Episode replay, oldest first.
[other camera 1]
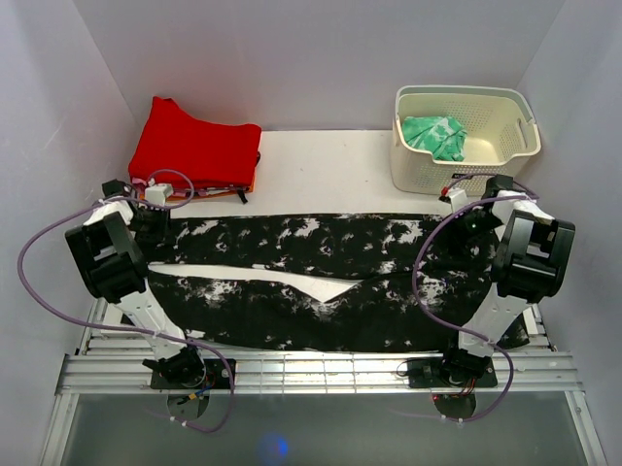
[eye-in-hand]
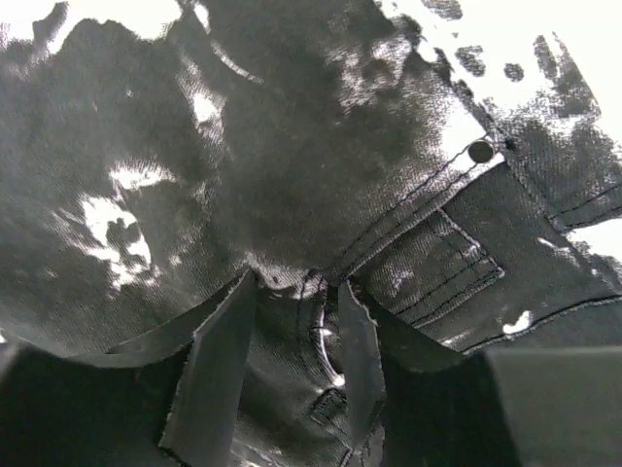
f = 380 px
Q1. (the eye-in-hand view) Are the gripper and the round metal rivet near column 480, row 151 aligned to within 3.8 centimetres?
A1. no

